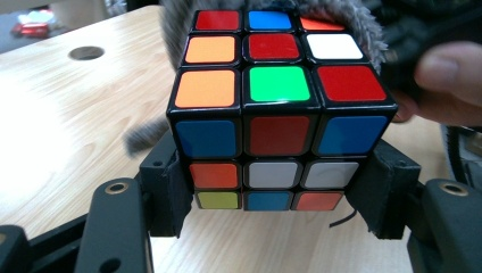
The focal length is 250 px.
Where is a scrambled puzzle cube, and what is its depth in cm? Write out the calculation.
Position in the image: (282, 108)
Edge pixels: (167, 110), (396, 110)
Apparent size = 396 - 167 = 229 px
True size ~ 6.2 cm
Depth = focal length * true size / apparent size = 250 * 6.2 / 229 = 6.8 cm
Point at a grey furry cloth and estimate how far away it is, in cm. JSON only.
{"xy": [347, 13], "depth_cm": 8.6}
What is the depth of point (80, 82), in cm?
32.6
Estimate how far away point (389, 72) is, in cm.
12.4
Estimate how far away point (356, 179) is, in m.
0.090
